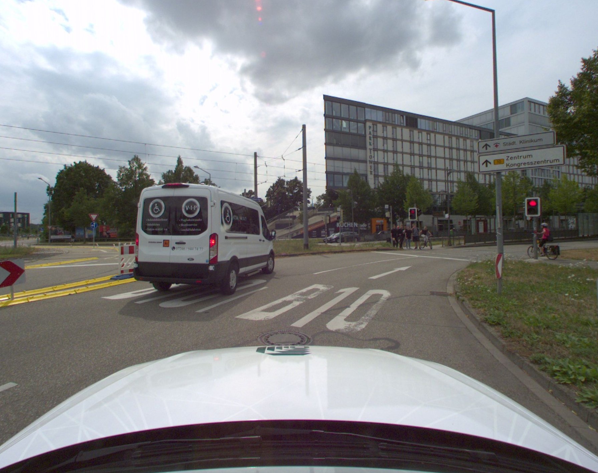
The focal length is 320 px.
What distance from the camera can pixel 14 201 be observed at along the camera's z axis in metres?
21.7

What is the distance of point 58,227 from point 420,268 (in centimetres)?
7175

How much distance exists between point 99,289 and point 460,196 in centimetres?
4979

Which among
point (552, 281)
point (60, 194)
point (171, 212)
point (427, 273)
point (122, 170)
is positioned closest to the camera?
point (171, 212)

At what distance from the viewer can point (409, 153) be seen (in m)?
77.5

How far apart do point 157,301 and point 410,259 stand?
44.4ft

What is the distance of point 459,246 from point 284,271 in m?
19.8

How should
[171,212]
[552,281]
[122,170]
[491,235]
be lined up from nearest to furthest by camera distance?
[171,212], [552,281], [491,235], [122,170]

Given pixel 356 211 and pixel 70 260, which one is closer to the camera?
pixel 70 260

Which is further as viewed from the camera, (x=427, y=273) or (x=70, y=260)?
(x=70, y=260)

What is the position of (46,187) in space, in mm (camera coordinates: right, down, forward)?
(-47053, -8985, 57012)

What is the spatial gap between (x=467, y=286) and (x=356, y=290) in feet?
8.41

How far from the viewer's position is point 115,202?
144ft

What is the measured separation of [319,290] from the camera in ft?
27.7

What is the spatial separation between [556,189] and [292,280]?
4132cm

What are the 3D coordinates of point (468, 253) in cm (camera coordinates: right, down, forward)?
(1056, 101, 2116)

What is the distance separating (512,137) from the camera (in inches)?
538

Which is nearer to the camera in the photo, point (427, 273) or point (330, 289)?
point (330, 289)

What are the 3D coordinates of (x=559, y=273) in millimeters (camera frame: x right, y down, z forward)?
(8427, 1177, 11191)

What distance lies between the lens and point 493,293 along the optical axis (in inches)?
283

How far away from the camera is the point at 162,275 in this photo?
21.5ft

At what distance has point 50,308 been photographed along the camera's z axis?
20.6 ft

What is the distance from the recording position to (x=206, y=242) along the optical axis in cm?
646
